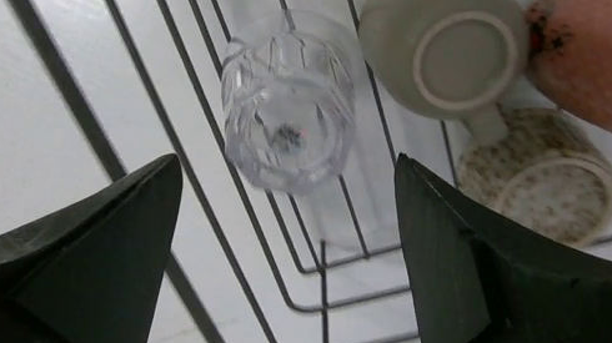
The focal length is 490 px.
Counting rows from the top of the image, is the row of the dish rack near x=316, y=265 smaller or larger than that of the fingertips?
Larger
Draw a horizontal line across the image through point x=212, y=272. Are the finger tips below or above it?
Above
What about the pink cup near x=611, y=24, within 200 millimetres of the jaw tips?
Yes
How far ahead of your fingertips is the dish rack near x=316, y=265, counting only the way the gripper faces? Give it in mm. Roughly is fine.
About 44 millimetres
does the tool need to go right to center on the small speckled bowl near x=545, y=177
Yes
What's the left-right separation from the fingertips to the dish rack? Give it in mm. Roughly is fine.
14 millimetres to the right
